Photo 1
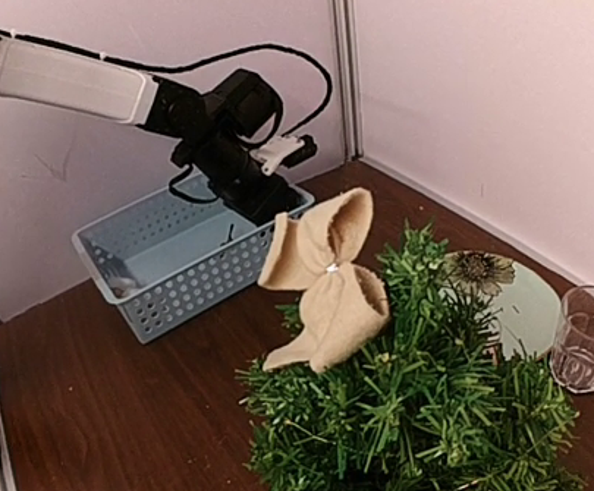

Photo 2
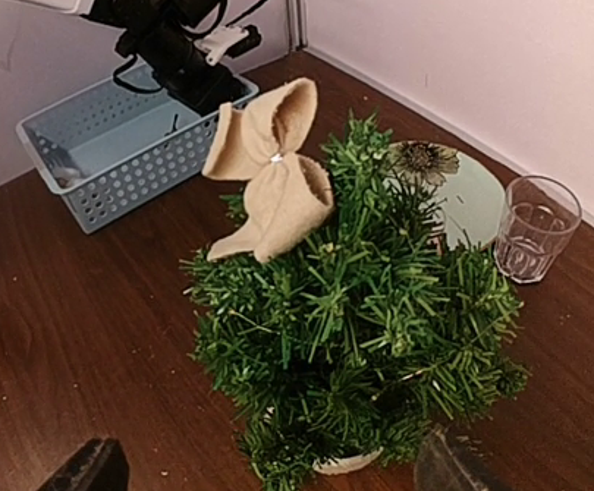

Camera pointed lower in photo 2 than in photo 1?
yes
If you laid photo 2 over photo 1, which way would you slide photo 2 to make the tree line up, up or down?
down
